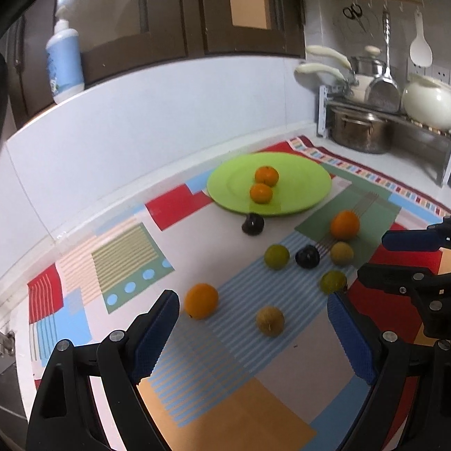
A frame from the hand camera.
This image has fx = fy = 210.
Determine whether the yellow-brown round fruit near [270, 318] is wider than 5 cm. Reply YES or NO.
NO

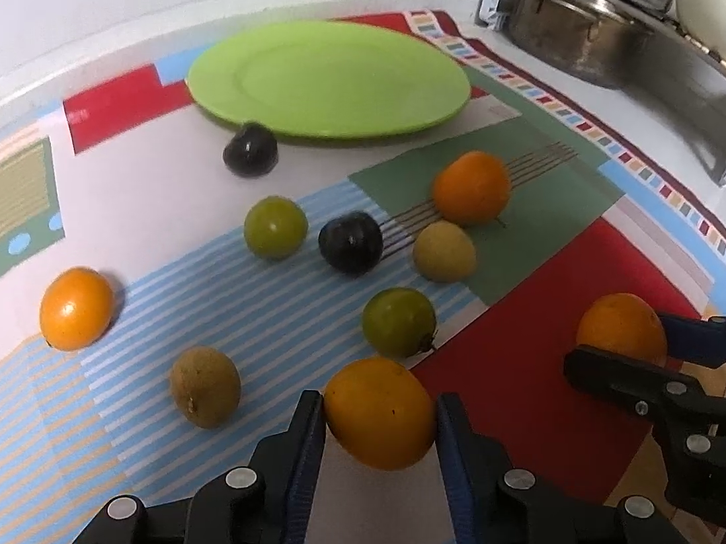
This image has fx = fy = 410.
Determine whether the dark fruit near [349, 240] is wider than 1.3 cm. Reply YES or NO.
YES

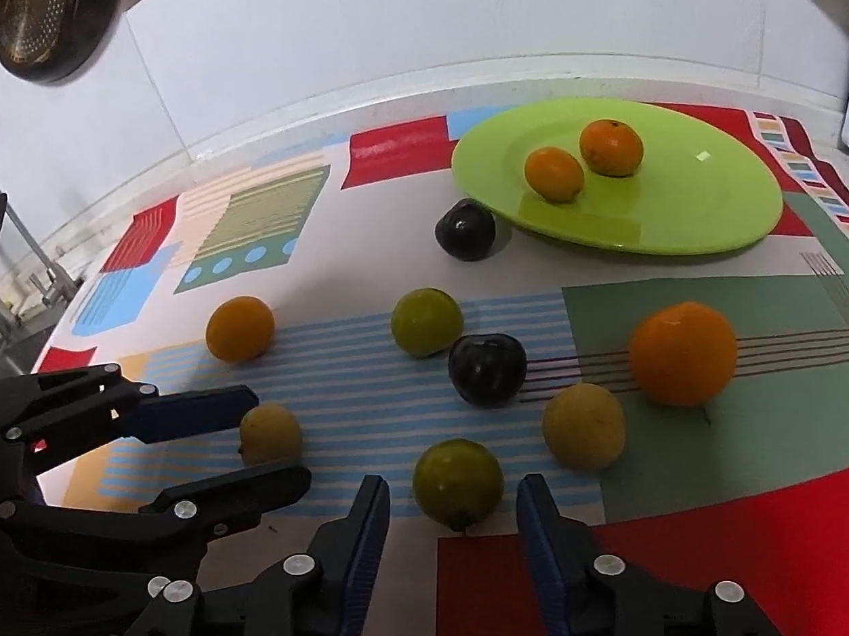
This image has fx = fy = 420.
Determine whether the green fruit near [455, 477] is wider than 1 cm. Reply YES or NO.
YES

